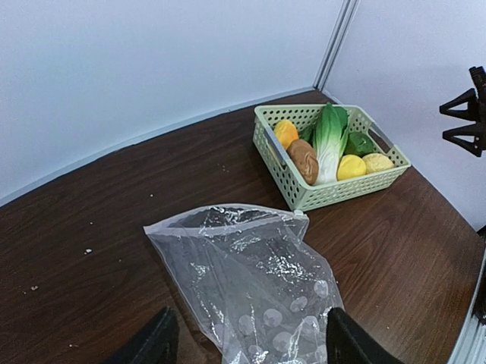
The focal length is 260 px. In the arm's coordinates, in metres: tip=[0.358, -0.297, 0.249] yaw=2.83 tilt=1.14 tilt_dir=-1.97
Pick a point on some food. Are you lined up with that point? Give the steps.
Food: pixel (301, 152)
Spot straight below the gripper: (220, 352)
Offset right in the image ≈ 0.106 m
Offset up in the image ≈ 0.285 m
Image right, in the arm's axes = (cos(yaw), sin(yaw)) = (cos(2.83), sin(2.83)) = (-0.952, 0.307)
Image up, in the arm's axes = (-sin(yaw), cos(yaw)) = (-0.307, -0.952)
Move = offset right · image right + offset up · image up = 0.106 · (-0.952, 0.307) + 0.285 · (-0.307, -0.952) = (-0.188, -0.239) m
Goal = tip + move = (0.358, -0.297) + (-0.188, -0.239) = (0.170, -0.536) m
Distance to move = √((-0.188)² + (-0.239)²) = 0.304 m
Lined up (within 0.02 m)? 0.304 ≥ 0.02, so no
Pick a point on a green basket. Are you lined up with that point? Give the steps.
Green basket: pixel (304, 197)
Spot straight below the gripper: (220, 352)
Offset right in the image ≈ 0.117 m
Offset up in the image ≈ 0.226 m
Image right, in the arm's axes = (cos(yaw), sin(yaw)) = (cos(2.83), sin(2.83)) = (-0.952, 0.307)
Image up, in the arm's axes = (-sin(yaw), cos(yaw)) = (-0.307, -0.952)
Move = offset right · image right + offset up · image up = 0.117 · (-0.952, 0.307) + 0.226 · (-0.307, -0.952) = (-0.181, -0.179) m
Goal = tip + move = (0.358, -0.297) + (-0.181, -0.179) = (0.177, -0.476) m
Distance to move = √((-0.181)² + (-0.179)²) = 0.255 m
Lined up (within 0.02 m)? 0.255 ≥ 0.02, so no
